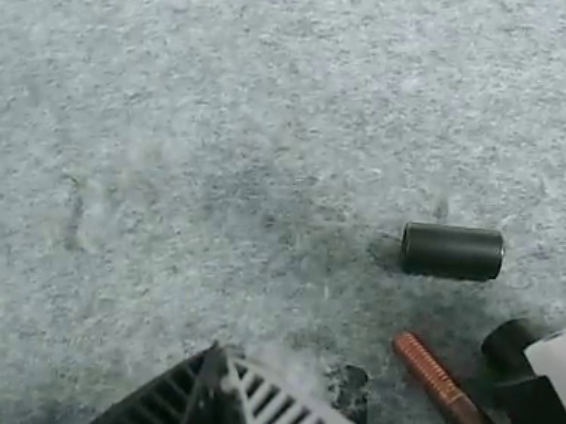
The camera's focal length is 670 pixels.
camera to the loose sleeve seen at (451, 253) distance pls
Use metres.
approx. 0.241 m

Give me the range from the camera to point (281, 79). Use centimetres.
approx. 34.0 cm

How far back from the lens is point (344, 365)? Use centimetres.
approx. 20.9 cm

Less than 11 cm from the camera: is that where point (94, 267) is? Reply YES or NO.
NO

